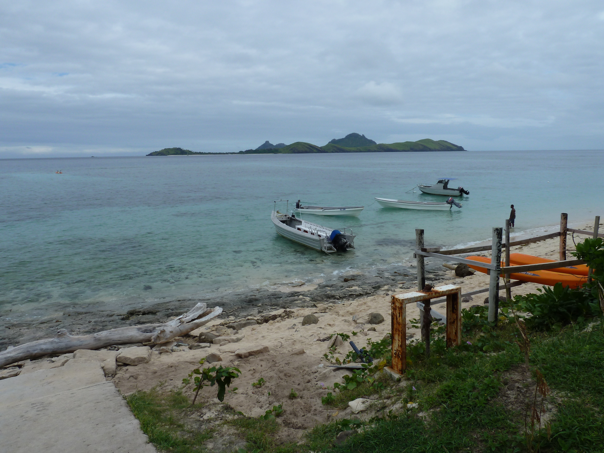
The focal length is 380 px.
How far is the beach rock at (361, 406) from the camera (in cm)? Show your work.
Opposite edges: (350, 408), (372, 400)
Physical span ≈ 29.2 cm
Span in the image = sqrt((372 - 350)^2 + (408 - 400)^2) = 23 px
Depth = focal length * physical span / span in the image = 380 * 29.2 / 23 = 482.4 cm
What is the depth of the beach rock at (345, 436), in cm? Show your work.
Opposite edges: (335, 443), (353, 429)
Physical span ≈ 26.6 cm
Span in the image = sqrt((353 - 335)^2 + (443 - 429)^2) = 23 px
Depth = focal length * physical span / span in the image = 380 * 26.6 / 23 = 439.5 cm
